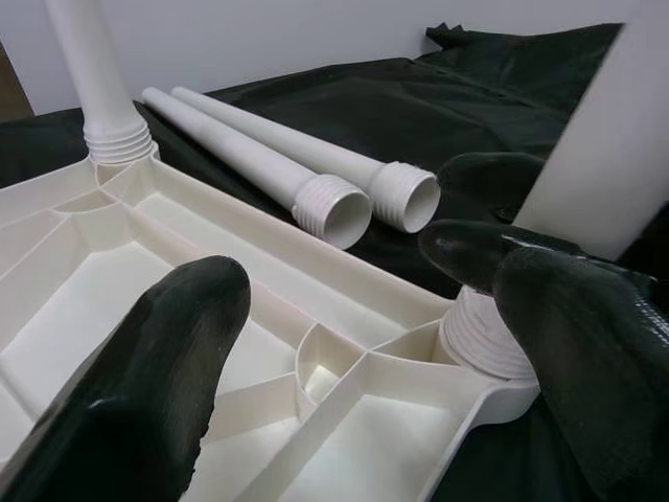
the point at <527, 420> or the point at <194, 449> farther away - the point at <527, 420>
camera range to the point at <445, 257> - 0.14 metres
the point at <268, 369> z distance from camera - 0.21 metres
the point at <339, 401> depth estimate - 0.19 metres
the point at <404, 229> camera depth - 0.32 metres
the point at <420, 301> camera range - 0.22 metres
